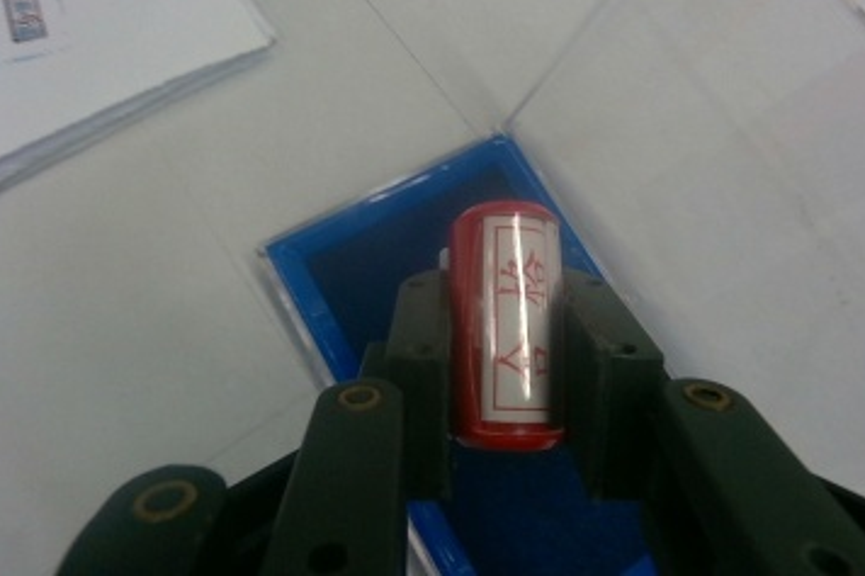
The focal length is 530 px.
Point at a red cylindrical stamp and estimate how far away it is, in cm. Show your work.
Position in the image: (506, 251)
Edges: (504, 202), (507, 448)
Apparent span = sqrt((507 - 504)^2 + (448 - 202)^2) = 246 px
Actual span ≈ 4.4 cm
Distance = focal length * actual span / apparent span = 530 * 4.4 / 246 = 9.5 cm
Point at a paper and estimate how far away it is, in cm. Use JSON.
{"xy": [59, 61], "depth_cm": 16.8}
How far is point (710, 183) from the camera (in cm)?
19.1
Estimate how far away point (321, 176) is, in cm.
17.4
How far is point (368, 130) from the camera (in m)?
0.181
